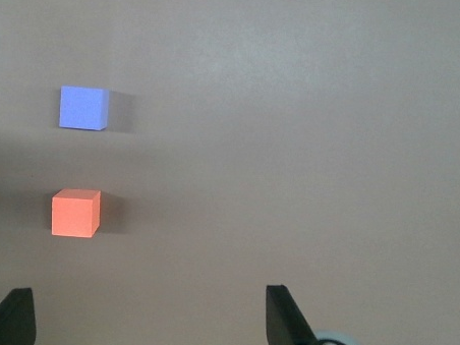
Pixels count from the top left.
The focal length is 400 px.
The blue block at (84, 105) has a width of 67 mm.
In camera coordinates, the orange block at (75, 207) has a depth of 597 mm.
